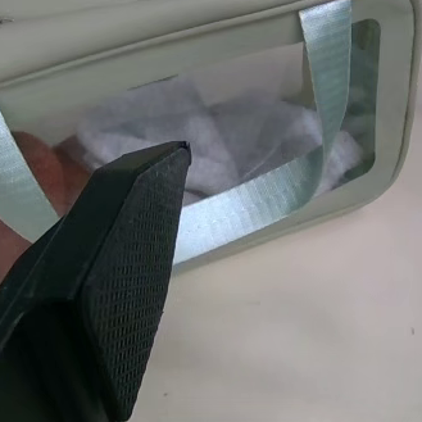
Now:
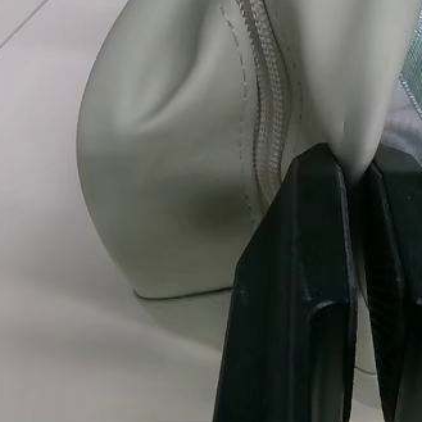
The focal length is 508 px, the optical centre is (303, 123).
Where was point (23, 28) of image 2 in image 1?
hidden
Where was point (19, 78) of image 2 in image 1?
hidden
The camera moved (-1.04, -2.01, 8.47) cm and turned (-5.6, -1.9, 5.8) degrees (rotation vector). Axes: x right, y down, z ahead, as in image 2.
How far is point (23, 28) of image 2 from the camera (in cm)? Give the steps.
Match in image 1: hidden, so can't triangulate
Depth by eye ≈ 31.1 cm
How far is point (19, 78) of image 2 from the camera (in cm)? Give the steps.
Match in image 1: hidden, so can't triangulate
Depth by eye ≈ 28.5 cm
